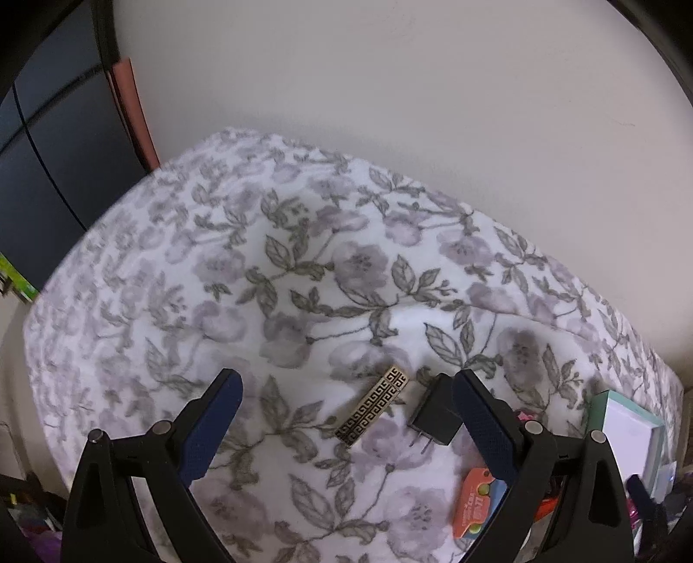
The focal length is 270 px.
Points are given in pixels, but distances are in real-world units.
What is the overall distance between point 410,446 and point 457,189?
0.351 m

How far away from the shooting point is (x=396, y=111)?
1.049ft

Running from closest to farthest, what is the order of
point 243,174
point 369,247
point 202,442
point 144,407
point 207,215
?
point 202,442
point 144,407
point 369,247
point 207,215
point 243,174

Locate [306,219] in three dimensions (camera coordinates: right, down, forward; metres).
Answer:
(-0.049, -0.098, 0.325)

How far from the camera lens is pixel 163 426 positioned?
0.062m

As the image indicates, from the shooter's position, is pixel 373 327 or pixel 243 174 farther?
pixel 243 174

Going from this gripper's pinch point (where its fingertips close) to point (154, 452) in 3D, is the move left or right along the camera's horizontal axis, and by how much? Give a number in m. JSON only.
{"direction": "left", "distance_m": 0.053}

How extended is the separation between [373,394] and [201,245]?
0.274m

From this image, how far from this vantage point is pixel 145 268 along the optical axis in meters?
0.287

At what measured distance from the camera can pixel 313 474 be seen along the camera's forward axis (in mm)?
184

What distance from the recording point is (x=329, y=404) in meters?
0.213

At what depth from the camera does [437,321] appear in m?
0.253

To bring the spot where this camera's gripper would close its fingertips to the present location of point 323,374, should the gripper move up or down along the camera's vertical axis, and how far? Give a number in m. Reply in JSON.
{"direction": "down", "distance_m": 0.034}

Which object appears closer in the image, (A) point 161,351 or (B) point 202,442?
(B) point 202,442

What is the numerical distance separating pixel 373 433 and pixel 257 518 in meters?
0.130

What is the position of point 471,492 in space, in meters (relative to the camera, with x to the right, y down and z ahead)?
(0.105, 0.162, 0.158)

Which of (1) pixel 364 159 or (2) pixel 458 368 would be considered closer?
(2) pixel 458 368

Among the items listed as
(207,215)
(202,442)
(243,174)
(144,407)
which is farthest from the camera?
(243,174)

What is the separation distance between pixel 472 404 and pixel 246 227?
1.050ft

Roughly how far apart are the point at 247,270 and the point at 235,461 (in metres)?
0.199

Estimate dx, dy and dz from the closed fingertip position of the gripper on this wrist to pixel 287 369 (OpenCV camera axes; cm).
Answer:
(-5.1, 2.9, 9.6)

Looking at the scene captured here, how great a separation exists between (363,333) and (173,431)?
0.201 metres

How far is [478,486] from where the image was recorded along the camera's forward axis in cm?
15.8

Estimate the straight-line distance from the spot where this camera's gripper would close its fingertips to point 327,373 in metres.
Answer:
0.106

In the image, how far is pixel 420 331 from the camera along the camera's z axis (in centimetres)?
25.0

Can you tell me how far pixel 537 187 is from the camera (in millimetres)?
272

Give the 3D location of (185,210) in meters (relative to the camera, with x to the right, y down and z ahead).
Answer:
(-0.248, -0.135, 0.344)
